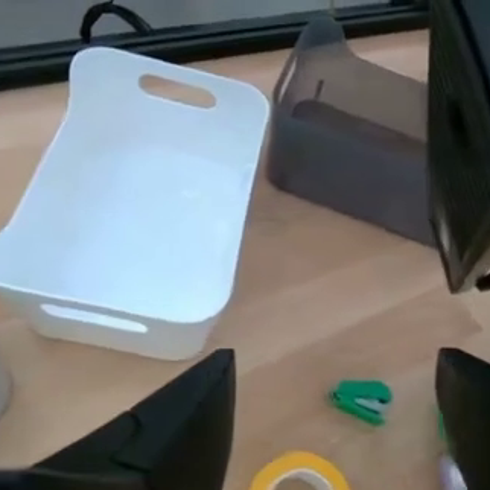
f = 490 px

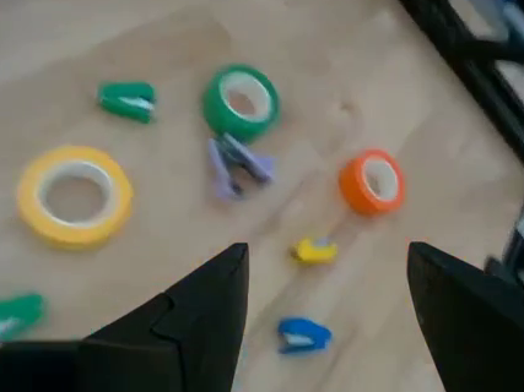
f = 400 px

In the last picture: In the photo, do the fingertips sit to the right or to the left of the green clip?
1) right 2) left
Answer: 1
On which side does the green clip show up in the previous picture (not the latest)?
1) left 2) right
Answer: 2
